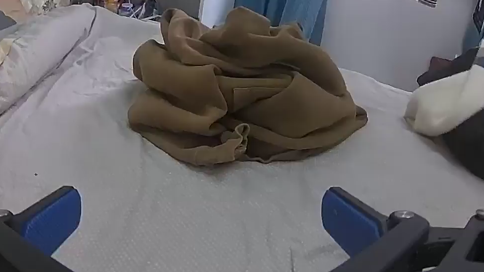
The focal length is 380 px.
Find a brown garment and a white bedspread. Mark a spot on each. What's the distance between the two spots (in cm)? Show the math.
Brown garment: at (245, 89), depth ≈ 63.8 cm
White bedspread: at (168, 226), depth ≈ 49.2 cm
Offset across the image ≈ 22.5 cm
Depth offset = 63.8 - 49.2 = 14.6 cm
Total distance = √(offset across the image² + depth offset²) = √(22.5² + 14.6²) = 26.8 cm
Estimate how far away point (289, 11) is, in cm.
200.2
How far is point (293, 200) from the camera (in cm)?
56.5
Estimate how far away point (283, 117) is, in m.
0.65
